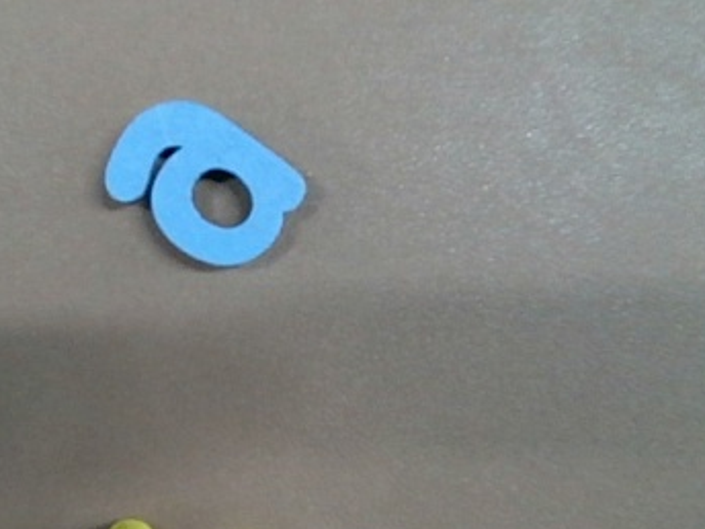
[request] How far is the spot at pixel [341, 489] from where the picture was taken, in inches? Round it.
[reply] approx. 6 inches
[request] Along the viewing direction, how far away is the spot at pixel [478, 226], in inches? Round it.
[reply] approx. 6 inches
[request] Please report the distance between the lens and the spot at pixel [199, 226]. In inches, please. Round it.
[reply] approx. 6 inches
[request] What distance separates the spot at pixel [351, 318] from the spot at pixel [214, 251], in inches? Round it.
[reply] approx. 1 inch
